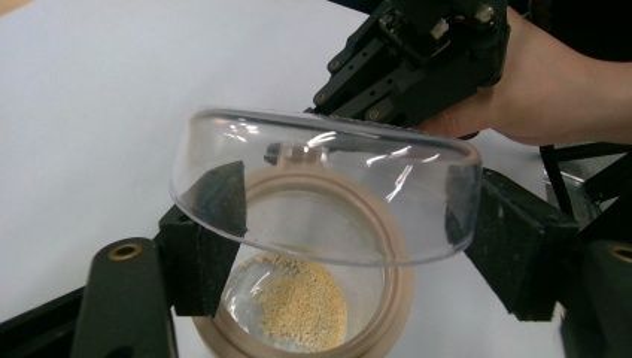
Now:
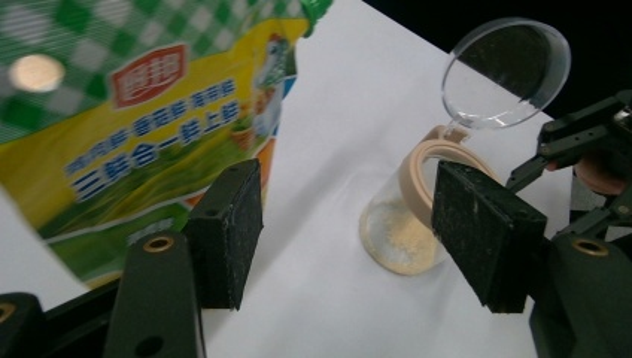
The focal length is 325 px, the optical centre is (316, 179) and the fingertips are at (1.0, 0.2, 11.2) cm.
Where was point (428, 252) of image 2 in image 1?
[335, 334]
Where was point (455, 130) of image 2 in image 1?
[295, 148]
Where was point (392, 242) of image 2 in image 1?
[268, 334]
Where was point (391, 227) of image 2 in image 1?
[265, 307]
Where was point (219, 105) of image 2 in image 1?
out of view
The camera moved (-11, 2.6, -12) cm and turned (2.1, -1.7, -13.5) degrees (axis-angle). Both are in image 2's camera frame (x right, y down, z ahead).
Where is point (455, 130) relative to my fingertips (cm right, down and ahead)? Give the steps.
Same point in image 1: (295, 148)
Lens distortion: small
Corrected for the turn = (295, 148) rotated by (-2.1, 1.7, 13.5) degrees = (311, 157)
Shift in x = 311 − 455 = -144 px
Pixels from centre = 311 − 316 = -5 px
Depth = (focal length × move right − pixels from centre × move ahead) ÷ shift = (325 × (-11) − (-5) × (-12)) ÷ (-144) = (-3575 − 60) ÷ (-144) = -3635 ÷ (-144) = 25.2 cm
Right of the camera = (x − centre x) × depth ÷ focal length = (455 − 316) × 25.2 ÷ 325 = 10.8 cm
Down from the camera = (y − centre y) × depth ÷ focal length = (130 − 179) × 25.2 ÷ 325 = -3.8 cm
Offset = (right, down, depth) − fingertips = (10.8, -3.8, 25.2) − (1.0, 0.2, 11.2) = (9.8, -4.0, 14.0) cm
Between the fingers? no
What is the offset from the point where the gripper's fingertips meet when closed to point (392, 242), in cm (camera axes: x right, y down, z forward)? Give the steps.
Same point in image 1: (268, 334)
Lens distortion: small
Corrected for the turn = (268, 334) rotated by (-2.1, 1.7, 13.5) degrees = (240, 333)
Shift in x = 240 − 392 = -152 px
Pixels from centre = 240 − 316 = -76 px
Depth = (focal length × move right − pixels from centre × move ahead) ÷ shift = (325 × (-11) − (-76) × (-12)) ÷ (-152) = (-3575 − 912) ÷ (-152) = -4487 ÷ (-152) = 29.5 cm
Right of the camera = (x − centre x) × depth ÷ focal length = (392 − 316) × 29.5 ÷ 325 = 6.9 cm
Down from the camera = (y − centre y) × depth ÷ focal length = (242 − 179) × 29.5 ÷ 325 = 5.7 cm
Offset = (right, down, depth) − fingertips = (6.9, 5.7, 29.5) − (1.0, 0.2, 11.2) = (5.9, 5.5, 18.3) cm
Between the fingers? no
